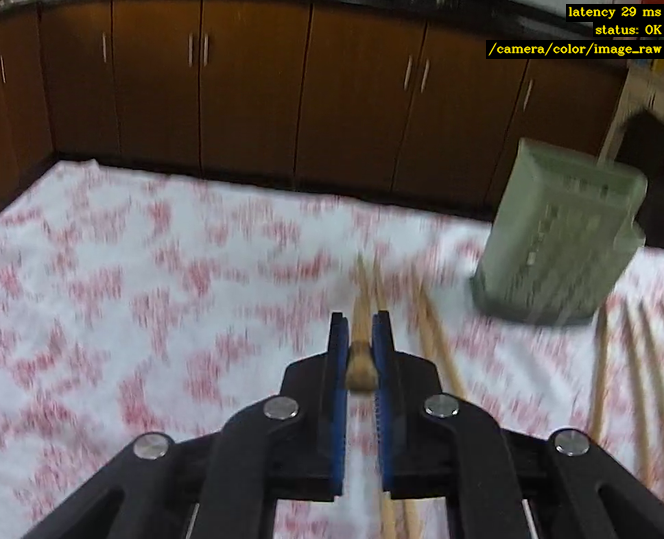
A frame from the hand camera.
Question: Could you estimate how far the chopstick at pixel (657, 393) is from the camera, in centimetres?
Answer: 29.3 centimeters

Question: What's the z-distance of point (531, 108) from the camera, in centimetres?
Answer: 130.5 centimeters

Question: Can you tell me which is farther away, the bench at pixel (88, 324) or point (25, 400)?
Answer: the bench at pixel (88, 324)

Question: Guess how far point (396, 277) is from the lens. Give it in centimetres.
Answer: 38.1 centimeters

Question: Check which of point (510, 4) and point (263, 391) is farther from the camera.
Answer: point (510, 4)

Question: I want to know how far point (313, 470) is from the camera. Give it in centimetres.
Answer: 6.9 centimeters

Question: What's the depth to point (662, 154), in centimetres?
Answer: 131.0 centimeters

